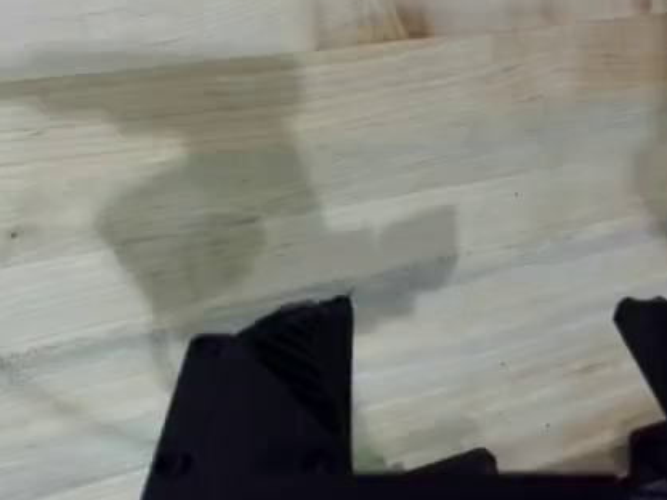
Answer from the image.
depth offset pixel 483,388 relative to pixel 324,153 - 0.065 m
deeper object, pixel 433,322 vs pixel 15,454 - pixel 433,322
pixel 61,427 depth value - 0.340 m
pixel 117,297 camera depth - 0.334 m
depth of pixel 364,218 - 0.367 m
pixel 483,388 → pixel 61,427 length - 0.277 m
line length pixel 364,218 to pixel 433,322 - 0.089 m
